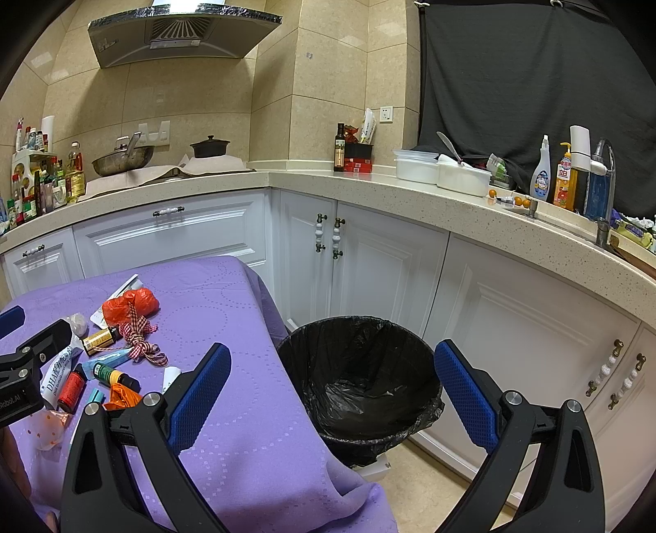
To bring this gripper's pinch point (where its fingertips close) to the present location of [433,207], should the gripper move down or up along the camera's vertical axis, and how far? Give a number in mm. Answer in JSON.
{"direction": "up", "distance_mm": 166}

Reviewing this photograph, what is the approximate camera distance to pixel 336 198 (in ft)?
2.13

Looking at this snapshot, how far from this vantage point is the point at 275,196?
0.96 m

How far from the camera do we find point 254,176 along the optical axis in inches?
34.76

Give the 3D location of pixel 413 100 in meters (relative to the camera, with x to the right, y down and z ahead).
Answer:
(0.407, -0.875, 0.981)

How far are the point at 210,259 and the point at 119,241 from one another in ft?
1.56

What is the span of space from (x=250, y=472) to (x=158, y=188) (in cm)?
86.3

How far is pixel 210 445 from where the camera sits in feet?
0.55

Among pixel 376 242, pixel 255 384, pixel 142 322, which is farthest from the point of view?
pixel 376 242

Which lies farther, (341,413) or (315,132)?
(315,132)

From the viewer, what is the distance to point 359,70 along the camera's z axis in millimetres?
1021

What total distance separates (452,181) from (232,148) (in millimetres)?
1241

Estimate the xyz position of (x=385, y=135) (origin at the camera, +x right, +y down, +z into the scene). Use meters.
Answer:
(0.272, -0.706, 1.104)

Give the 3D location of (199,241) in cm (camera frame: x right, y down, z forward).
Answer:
(-49.7, -13.1, 85.0)

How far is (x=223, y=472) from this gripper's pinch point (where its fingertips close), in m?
0.15

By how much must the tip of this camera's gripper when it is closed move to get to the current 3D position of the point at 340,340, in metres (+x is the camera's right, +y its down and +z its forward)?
(0.017, 0.092, 0.365)

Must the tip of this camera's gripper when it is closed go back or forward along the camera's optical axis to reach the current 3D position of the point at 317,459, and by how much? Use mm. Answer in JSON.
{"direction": "forward", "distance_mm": 45}

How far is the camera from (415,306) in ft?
1.85

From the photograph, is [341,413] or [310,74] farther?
[310,74]

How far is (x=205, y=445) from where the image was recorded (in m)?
0.17

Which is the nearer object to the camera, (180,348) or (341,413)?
(180,348)

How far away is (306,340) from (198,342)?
8.36 inches

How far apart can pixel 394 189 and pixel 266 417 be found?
1.538 feet

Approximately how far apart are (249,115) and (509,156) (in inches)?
54.98

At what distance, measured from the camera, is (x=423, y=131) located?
1028mm

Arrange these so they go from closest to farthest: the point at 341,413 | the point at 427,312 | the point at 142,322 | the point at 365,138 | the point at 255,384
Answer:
the point at 255,384
the point at 142,322
the point at 341,413
the point at 427,312
the point at 365,138

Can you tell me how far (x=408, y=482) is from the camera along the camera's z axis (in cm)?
57.4
